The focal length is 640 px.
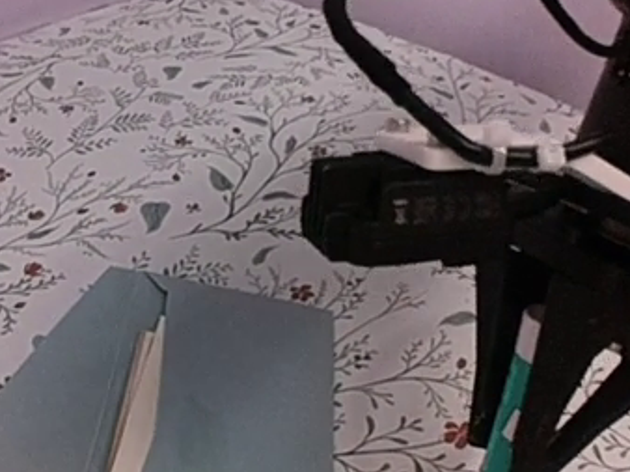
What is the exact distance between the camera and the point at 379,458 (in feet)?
0.94

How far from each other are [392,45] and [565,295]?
1.905ft

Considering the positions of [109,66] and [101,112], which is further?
[109,66]

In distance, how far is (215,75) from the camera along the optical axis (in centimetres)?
58.4

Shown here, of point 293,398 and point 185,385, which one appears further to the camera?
point 293,398

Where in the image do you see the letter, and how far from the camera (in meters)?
(129, 439), 0.251 meters

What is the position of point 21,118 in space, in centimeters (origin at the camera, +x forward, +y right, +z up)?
(48.2, -24.3, 9.8)

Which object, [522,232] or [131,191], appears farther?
[131,191]

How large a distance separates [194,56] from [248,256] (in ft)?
1.02

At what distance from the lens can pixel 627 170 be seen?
0.18 metres

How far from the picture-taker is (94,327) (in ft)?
1.01

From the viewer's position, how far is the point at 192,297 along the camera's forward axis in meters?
0.33

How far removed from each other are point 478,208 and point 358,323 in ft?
0.68

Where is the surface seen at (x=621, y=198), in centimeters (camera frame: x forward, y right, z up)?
(16.5, 8.7, 1.0)

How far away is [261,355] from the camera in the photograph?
1.024 ft

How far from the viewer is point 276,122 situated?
0.53 m

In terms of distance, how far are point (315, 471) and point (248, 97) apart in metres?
0.37

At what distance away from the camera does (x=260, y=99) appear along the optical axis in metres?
0.55
